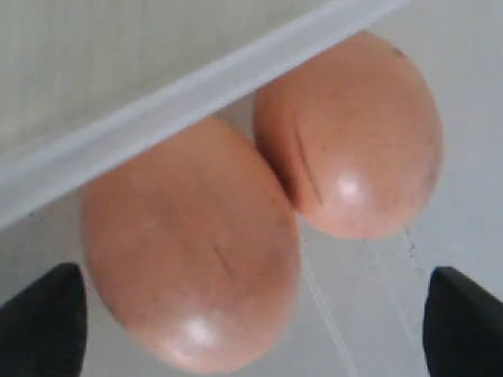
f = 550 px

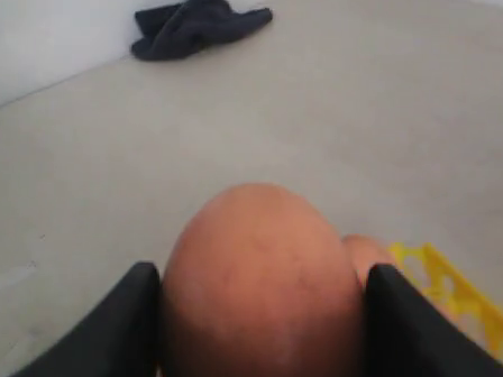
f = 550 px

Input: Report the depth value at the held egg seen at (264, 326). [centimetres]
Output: Close to 10 cm.
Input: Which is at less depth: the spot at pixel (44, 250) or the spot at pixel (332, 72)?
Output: The spot at pixel (44, 250) is the nearer one.
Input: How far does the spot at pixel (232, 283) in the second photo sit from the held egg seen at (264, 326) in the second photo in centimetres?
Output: Best guess: 1 cm.
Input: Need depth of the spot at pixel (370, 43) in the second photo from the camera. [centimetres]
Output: 67 cm or so.
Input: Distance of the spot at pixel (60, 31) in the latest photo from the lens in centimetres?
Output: Around 76 cm.
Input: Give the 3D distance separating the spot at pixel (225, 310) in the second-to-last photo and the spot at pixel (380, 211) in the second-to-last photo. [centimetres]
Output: I get 4 cm.
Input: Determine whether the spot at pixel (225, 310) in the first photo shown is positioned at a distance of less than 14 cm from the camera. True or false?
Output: true
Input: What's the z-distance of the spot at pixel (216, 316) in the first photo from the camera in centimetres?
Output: It's roughly 10 cm from the lens.
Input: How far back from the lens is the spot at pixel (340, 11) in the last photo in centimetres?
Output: It's 79 cm away.
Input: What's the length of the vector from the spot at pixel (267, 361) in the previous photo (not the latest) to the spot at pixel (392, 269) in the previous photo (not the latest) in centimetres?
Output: Around 5 cm, point to point.
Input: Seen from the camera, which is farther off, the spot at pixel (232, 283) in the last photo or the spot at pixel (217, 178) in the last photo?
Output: The more distant is the spot at pixel (217, 178) in the last photo.
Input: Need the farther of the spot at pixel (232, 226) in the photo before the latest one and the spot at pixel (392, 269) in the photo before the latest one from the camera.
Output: The spot at pixel (392, 269) in the photo before the latest one, I'd say.
